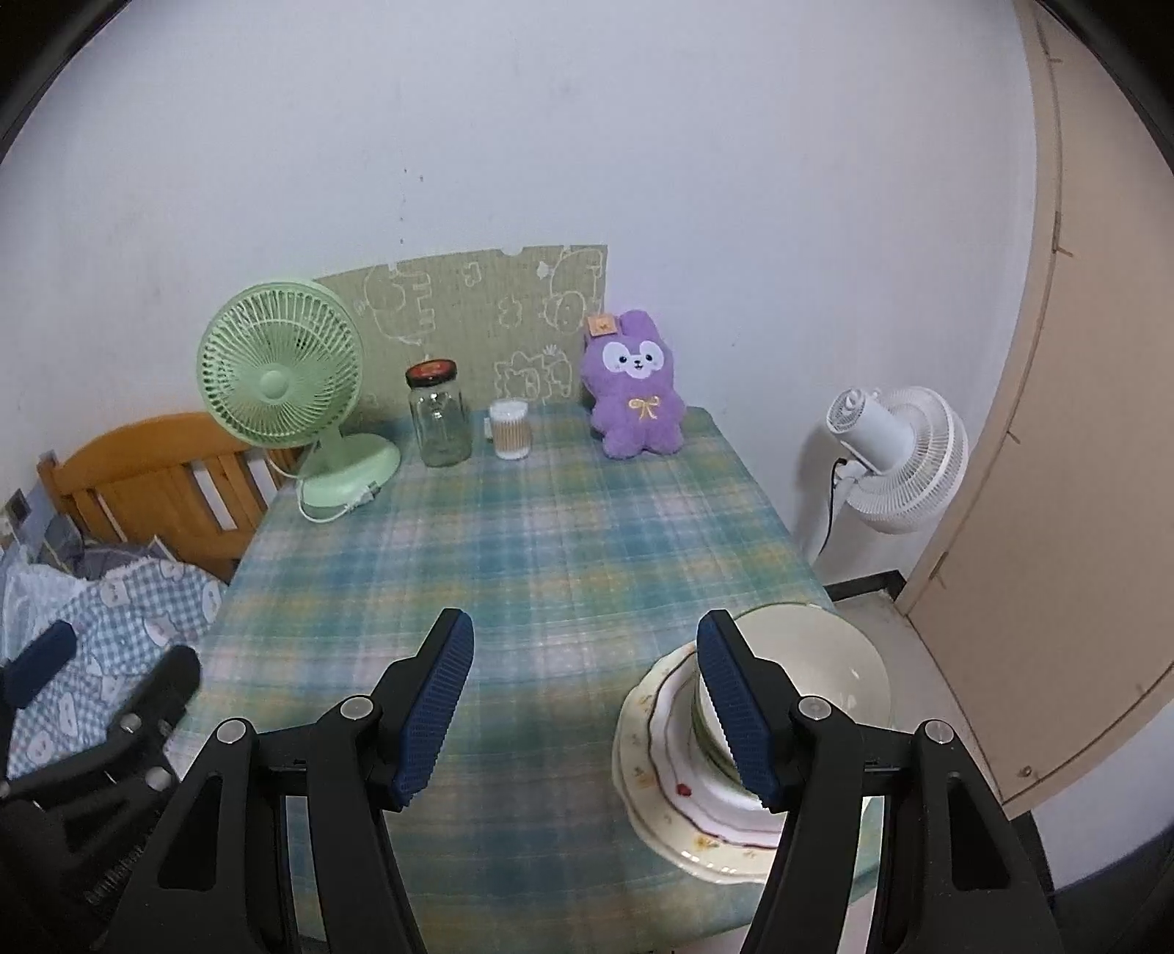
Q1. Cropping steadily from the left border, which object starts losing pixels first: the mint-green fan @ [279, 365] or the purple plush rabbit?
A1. the mint-green fan

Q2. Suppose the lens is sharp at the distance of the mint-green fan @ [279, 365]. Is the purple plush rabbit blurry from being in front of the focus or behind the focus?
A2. behind the focus

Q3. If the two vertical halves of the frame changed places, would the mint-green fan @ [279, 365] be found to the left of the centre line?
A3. no

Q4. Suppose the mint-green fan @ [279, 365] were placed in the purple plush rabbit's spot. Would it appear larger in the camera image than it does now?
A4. no

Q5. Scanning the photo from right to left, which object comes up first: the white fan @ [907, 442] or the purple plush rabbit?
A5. the white fan

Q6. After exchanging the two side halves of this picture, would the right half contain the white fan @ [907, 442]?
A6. no

